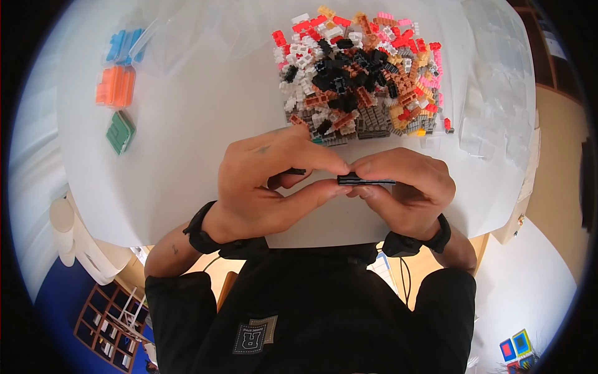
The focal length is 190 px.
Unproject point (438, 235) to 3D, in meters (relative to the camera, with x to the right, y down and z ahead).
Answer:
(0.163, 0.059, 0.179)

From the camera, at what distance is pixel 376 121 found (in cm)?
17.2

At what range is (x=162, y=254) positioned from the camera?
0.635 ft

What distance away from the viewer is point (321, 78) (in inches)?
5.23

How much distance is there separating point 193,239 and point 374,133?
0.22m

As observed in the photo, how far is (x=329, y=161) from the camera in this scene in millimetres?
112

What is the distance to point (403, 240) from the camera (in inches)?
8.22

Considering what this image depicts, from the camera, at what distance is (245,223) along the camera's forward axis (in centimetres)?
13.7

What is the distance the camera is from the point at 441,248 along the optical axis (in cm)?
18.0

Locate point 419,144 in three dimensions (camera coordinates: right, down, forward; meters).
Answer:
(0.144, -0.050, 0.198)

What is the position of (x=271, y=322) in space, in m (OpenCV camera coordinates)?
(-0.040, 0.180, 0.202)

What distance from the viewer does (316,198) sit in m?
0.13

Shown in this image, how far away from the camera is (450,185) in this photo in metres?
0.12
